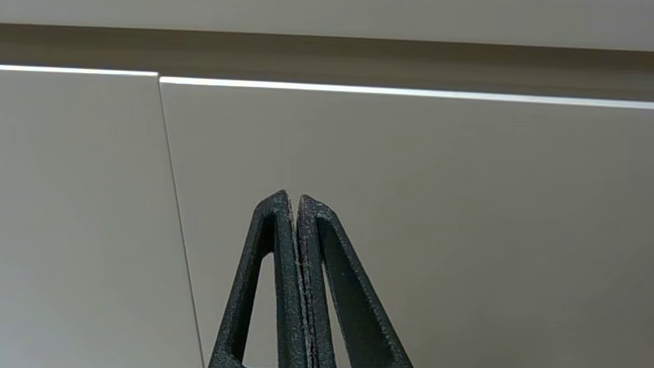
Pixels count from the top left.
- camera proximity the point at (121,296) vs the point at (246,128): point at (246,128)
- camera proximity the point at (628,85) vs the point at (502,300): point at (628,85)
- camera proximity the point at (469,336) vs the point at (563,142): point at (563,142)
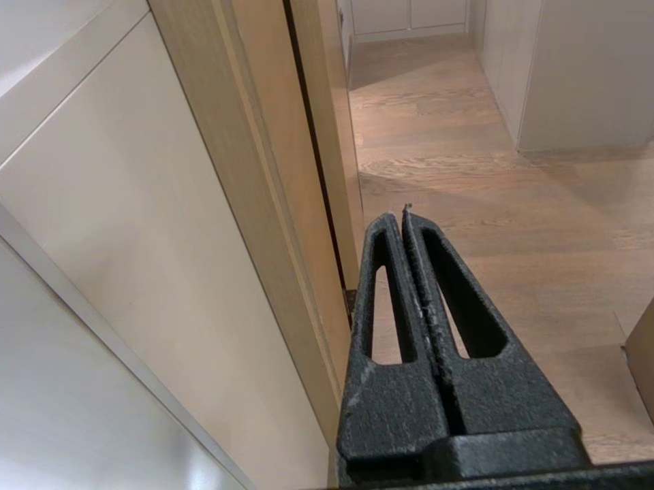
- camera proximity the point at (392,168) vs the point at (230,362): point at (230,362)
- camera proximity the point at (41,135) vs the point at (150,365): point at (41,135)
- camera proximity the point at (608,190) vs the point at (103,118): point at (103,118)
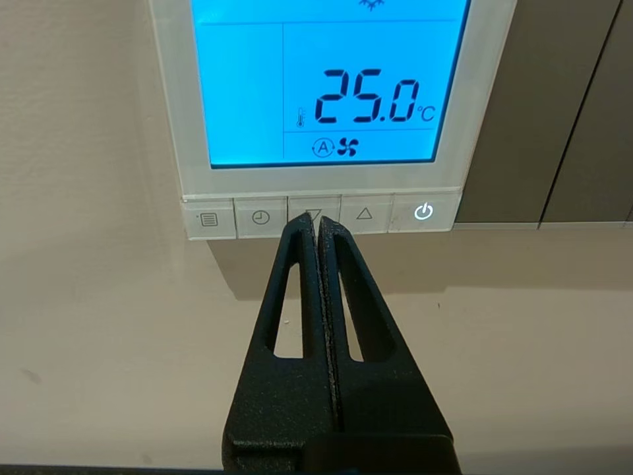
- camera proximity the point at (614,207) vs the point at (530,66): point at (530,66)
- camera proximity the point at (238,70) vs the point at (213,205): point at (238,70)
